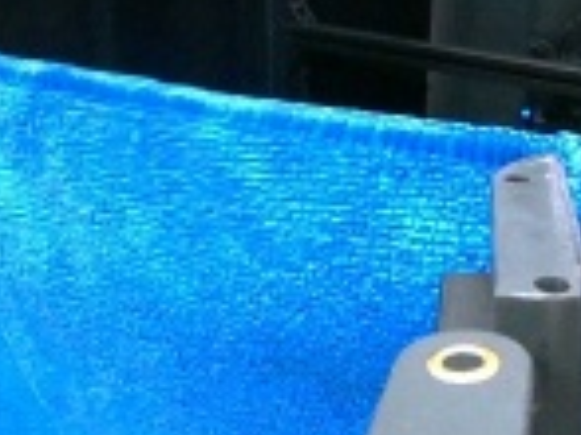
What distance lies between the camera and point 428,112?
1657mm

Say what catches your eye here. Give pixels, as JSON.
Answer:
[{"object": "towel", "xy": [100, 361]}]

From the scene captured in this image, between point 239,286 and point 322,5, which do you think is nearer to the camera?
point 239,286

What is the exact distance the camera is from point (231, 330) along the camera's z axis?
0.180 m

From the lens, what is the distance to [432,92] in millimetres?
1647

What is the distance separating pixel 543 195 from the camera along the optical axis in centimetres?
9.6

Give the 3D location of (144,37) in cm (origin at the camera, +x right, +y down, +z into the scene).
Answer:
(-23.0, -29.8, 151.0)

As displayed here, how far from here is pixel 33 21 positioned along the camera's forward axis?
140.0 centimetres

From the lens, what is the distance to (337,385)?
0.167 meters

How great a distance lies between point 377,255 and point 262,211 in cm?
2.7

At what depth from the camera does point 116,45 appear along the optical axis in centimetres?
148.8

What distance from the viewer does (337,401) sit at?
168 mm

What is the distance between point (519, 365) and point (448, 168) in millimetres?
72

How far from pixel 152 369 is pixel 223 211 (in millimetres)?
43

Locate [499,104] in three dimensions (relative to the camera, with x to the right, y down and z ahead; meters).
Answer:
(0.395, -0.215, 1.593)

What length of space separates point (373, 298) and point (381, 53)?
1.287 metres
